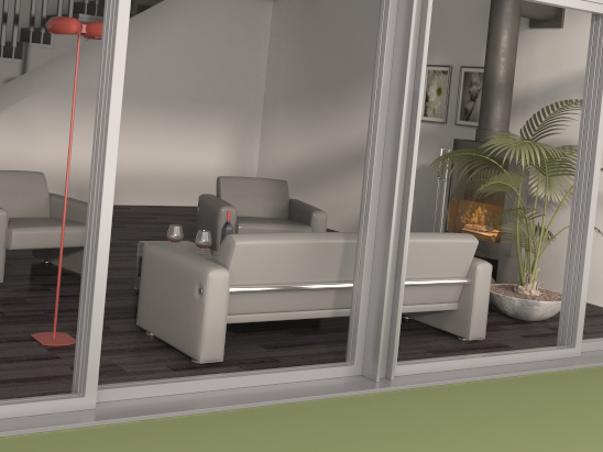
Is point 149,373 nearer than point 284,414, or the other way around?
point 284,414

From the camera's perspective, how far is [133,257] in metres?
8.27

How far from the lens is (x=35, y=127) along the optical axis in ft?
35.7

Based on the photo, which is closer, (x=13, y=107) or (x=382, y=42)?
(x=382, y=42)

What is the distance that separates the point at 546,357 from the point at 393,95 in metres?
2.02

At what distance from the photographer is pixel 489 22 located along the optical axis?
820 cm

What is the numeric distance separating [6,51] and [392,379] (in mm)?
6563

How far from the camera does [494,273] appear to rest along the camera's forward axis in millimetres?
8614

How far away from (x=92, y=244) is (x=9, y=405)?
29.5 inches

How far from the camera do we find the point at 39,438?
4.08 meters

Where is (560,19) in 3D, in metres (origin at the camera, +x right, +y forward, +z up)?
(2.25, 8.33, 1.79)

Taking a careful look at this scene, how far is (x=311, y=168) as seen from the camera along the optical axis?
11541 millimetres

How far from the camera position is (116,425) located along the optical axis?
4309 mm

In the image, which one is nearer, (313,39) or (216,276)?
(216,276)

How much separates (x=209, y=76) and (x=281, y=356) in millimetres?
6923

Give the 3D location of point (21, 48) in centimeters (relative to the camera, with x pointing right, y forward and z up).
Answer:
(-281, 970, 178)

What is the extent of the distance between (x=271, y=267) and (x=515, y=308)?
2423 mm

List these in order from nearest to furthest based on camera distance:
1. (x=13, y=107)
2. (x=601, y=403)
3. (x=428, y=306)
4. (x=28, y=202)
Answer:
(x=601, y=403), (x=428, y=306), (x=28, y=202), (x=13, y=107)

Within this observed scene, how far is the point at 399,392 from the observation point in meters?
5.18

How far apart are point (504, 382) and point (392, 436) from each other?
128 cm

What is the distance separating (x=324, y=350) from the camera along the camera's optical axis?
587 cm

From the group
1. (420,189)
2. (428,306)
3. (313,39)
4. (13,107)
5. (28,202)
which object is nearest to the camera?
(428,306)

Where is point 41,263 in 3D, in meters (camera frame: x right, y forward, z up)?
(-2.03, 7.67, -0.29)
